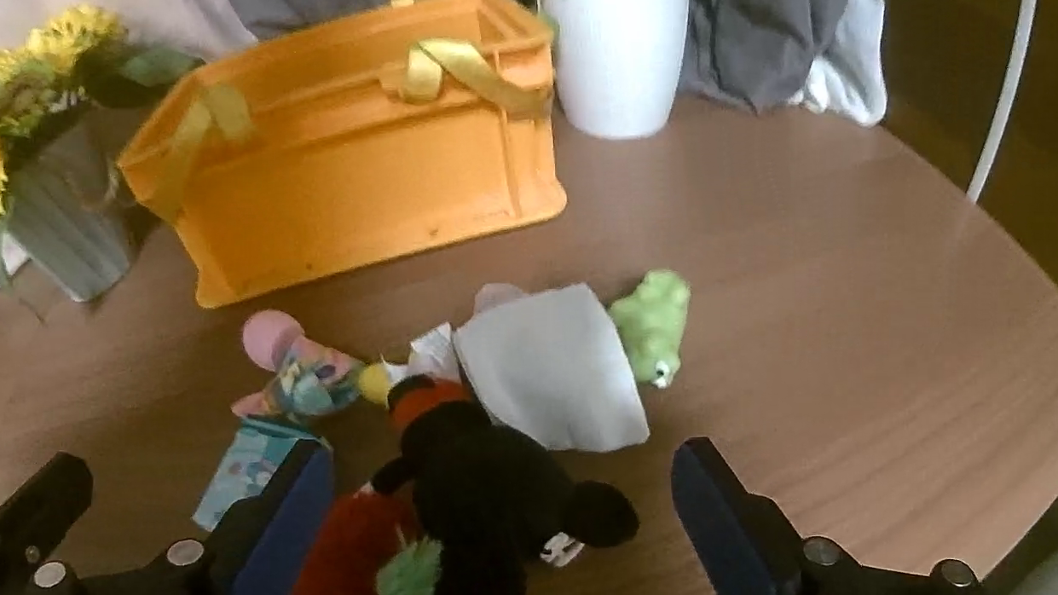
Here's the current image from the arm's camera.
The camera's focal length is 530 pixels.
What width must the gripper clear to close on the white cloth near <543, 361>?
The white cloth near <543, 361>: about 6.9 centimetres.
What is the distance between the black plush toy near <491, 493> and the white plant pot near <623, 31>, measured point to point?
Best guess: 35.7 centimetres.
Give me the range from the camera to the orange plastic bin.
It's 31.9 centimetres away.
Range to the white cloth near <543, 361>?
It's roughly 22.5 centimetres from the lens.
Please tell me the depth of the white plant pot near <623, 31> as seen from the camera.
About 37.5 centimetres from the camera.
Please give distance of the white cloth near <543, 361> from the orange plastic bin near <344, 173>.
They're about 18.5 centimetres apart.
